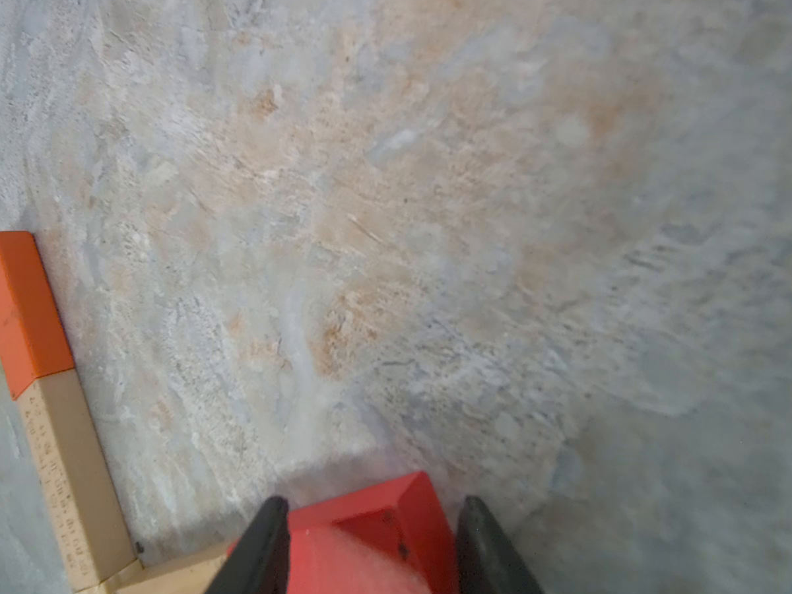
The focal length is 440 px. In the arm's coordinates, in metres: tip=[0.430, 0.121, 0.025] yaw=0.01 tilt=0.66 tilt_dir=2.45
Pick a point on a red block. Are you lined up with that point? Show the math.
Red block: pixel (362, 565)
Spot straight below the gripper: (380, 522)
Error right in the image ≈ -0.004 m
Error up in the image ≈ -0.009 m
Image right, in the arm's axes = (cos(yaw), sin(yaw)) = (cos(0.01), sin(0.01)) = (1.000, 0.010)
Image up, in the arm's axes = (-sin(yaw), cos(yaw)) = (-0.010, 1.000)
Move = error right * image right + error up * image up = -0.004 * (1.000, 0.010) + (-0.009) * (-0.010, 1.000) = (-0.004, -0.009) m
New position = tip + move = (0.430, 0.121) + (-0.004, -0.009) = (0.426, 0.112) m
Distance to move = sqrt((-0.004)^2 + (-0.009)^2) = 0.010 m
Lined up (within 0.02 m)? 0.010 < 0.02, so yes
